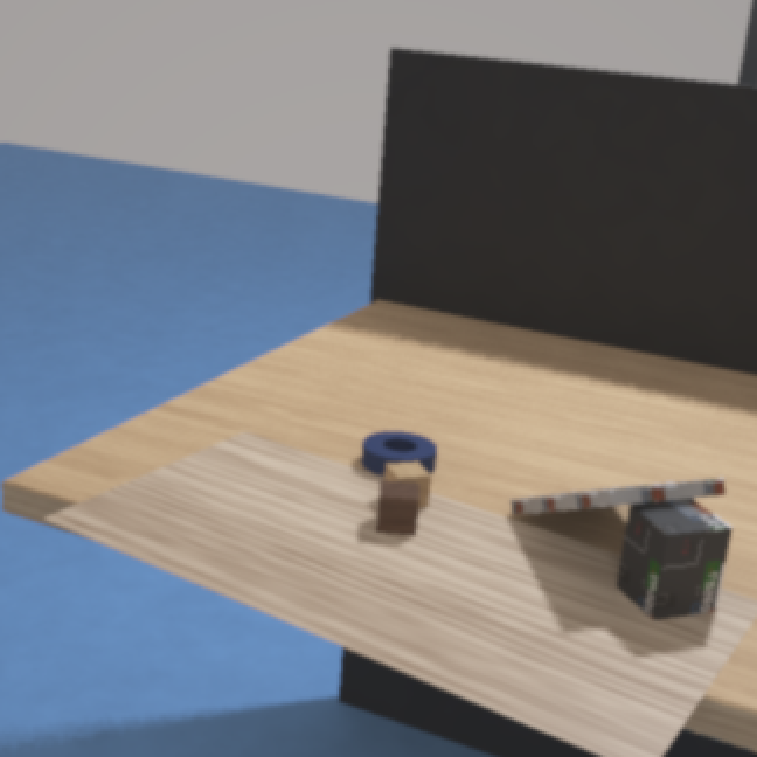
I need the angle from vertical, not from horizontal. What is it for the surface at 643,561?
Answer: About 0°.
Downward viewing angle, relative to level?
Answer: About 19°.
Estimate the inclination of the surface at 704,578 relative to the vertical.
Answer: About 0°.
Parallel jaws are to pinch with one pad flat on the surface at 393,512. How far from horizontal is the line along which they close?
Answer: About 0°.
